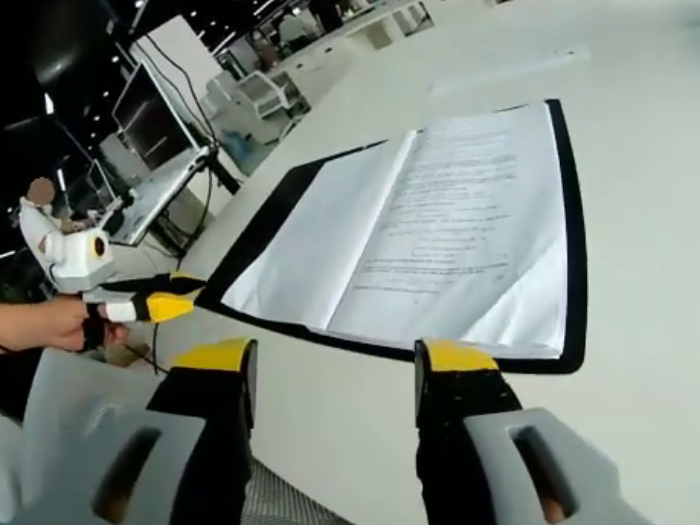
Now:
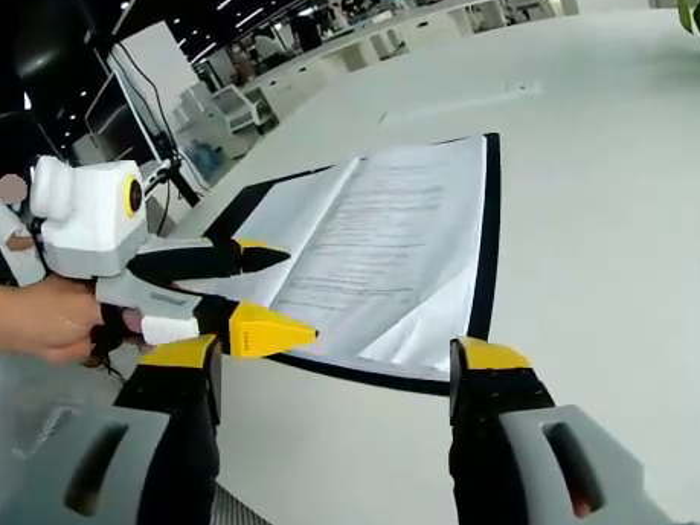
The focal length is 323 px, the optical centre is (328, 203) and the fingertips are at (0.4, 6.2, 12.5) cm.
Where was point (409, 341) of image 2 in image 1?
[513, 320]
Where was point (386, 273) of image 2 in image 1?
[473, 249]
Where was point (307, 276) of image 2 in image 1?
[383, 258]
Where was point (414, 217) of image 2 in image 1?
[490, 188]
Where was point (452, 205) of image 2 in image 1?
[528, 173]
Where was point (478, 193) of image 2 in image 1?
[552, 160]
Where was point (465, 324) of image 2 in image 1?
[565, 299]
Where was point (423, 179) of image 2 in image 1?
[491, 148]
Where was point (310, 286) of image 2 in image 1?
[389, 268]
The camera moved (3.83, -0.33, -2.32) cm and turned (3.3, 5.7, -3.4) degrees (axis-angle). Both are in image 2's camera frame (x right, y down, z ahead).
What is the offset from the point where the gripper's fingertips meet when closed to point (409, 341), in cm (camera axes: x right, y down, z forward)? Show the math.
Same point in image 1: (513, 320)
Lens distortion: too large to triangulate
Estimated depth ≈ 19.1 cm
Right of the camera ≈ 5.2 cm
Down from the camera ≈ 9.0 cm
Offset = (right, down, depth) - fingertips = (5.2, 9.0, 19.1) - (0.4, 6.2, 12.5) = (4.8, 2.8, 6.6) cm
Would closing now pinch that exact spot? no
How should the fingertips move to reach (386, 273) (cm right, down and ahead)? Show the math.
Same point in image 1: (473, 249)
Lens distortion: too large to triangulate
Estimated depth ≈ 25.9 cm
Right of the camera ≈ 4.8 cm
Down from the camera ≈ 5.8 cm
Offset = (right, down, depth) - fingertips = (4.8, 5.8, 25.9) - (0.4, 6.2, 12.5) = (4.4, -0.4, 13.4) cm
Would closing now pinch that exact spot? no
